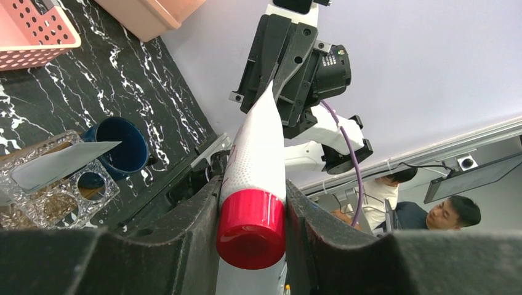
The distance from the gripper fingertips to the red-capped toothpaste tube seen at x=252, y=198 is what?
39 mm
